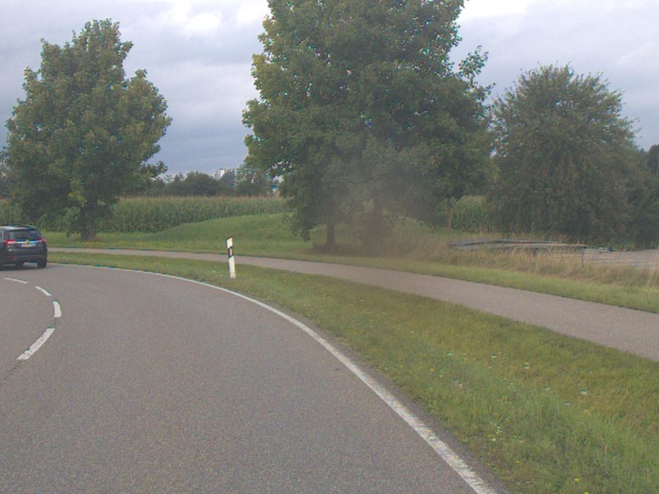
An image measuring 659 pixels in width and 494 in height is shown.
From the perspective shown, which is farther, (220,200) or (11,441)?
(220,200)

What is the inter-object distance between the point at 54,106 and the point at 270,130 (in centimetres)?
1695

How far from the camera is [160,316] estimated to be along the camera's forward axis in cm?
1743

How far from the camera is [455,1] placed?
135ft

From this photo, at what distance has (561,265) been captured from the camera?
3035 cm

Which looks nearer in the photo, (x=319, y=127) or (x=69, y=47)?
(x=319, y=127)

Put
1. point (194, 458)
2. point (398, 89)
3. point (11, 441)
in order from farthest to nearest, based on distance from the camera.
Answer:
1. point (398, 89)
2. point (11, 441)
3. point (194, 458)

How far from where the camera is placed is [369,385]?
1008 cm

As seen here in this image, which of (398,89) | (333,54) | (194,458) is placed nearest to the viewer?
(194,458)

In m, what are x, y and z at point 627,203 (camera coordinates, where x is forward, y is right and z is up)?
(52.74, 13.93, 1.96)

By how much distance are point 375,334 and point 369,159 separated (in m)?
25.9

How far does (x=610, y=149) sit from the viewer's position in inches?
2039

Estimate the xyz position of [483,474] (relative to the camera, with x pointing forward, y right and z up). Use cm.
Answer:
(663, 90, -128)

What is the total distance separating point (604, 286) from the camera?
22722mm

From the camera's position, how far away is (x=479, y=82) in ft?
137

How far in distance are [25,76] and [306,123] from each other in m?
23.9

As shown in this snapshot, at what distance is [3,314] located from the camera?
61.5ft

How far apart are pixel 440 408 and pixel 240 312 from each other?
31.4 ft

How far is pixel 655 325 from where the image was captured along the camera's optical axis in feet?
55.7

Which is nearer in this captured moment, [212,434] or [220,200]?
[212,434]

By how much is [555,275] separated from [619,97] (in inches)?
1060

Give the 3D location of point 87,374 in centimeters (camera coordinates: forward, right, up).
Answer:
(1068, -237, -119)

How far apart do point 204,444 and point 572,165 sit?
149 feet
